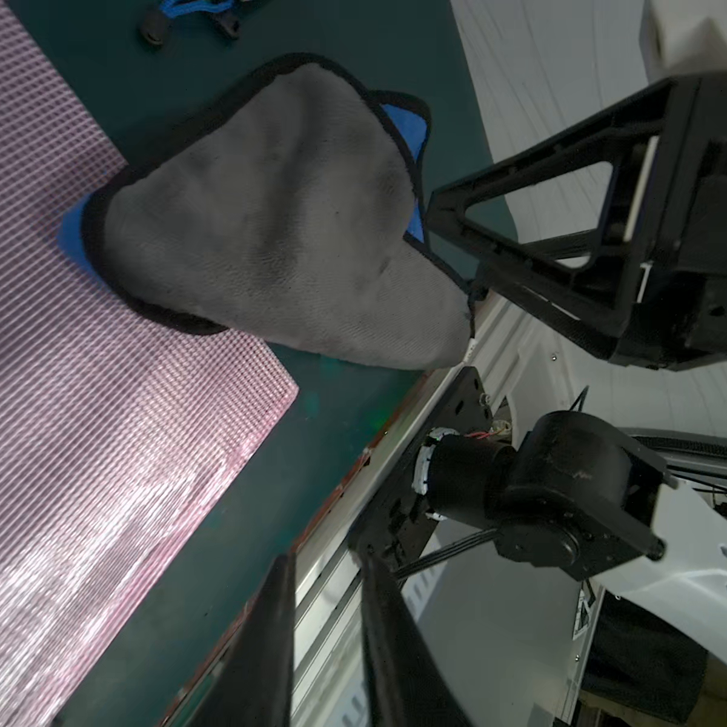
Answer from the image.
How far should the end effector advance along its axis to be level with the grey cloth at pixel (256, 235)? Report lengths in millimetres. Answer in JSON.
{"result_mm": 145}
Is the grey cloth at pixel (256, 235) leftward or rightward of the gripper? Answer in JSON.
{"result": "left"}
